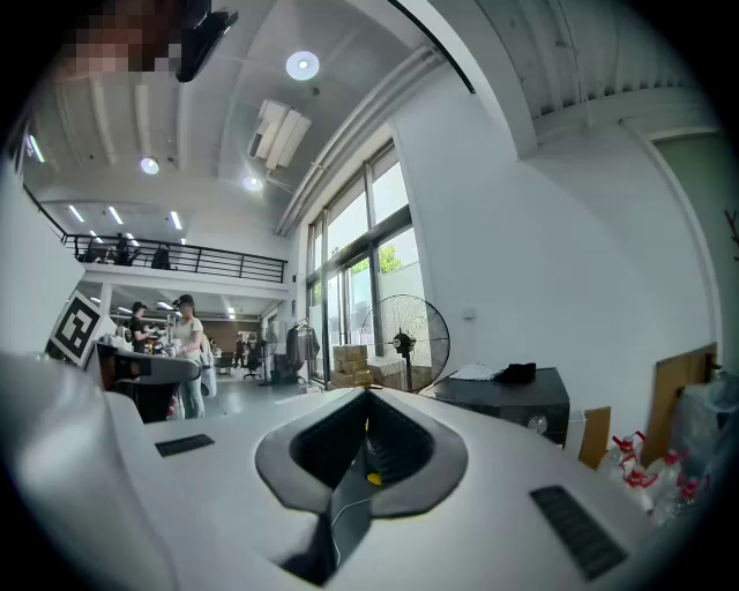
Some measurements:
far object pixel x=255, y=403 vs the machine seen at x=508, y=399:
pixel x=255, y=403
farther from lens, pixel x=512, y=216 or pixel x=215, y=222:
pixel x=215, y=222
range the machine seen at x=508, y=399 to the standing fan seen at x=404, y=336:
0.94 m
camera proximity pixel x=492, y=360 vs pixel x=276, y=245:
pixel x=492, y=360
